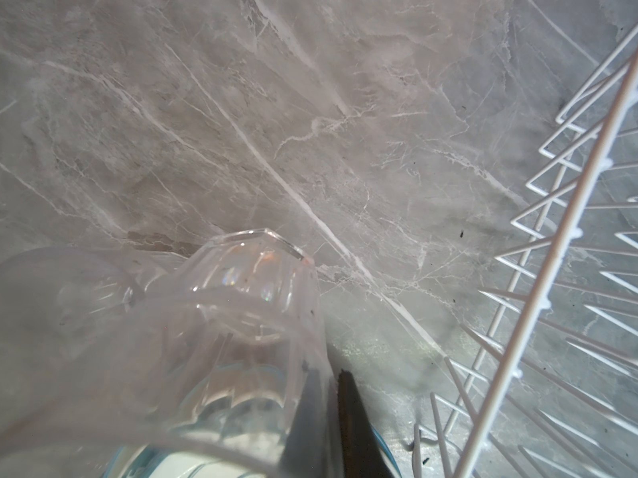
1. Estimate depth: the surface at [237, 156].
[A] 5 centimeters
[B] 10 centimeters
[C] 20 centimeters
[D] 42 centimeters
[C] 20 centimeters
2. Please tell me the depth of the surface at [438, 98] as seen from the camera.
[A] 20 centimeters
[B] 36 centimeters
[A] 20 centimeters
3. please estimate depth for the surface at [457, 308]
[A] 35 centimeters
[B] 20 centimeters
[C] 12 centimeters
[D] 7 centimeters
[B] 20 centimeters
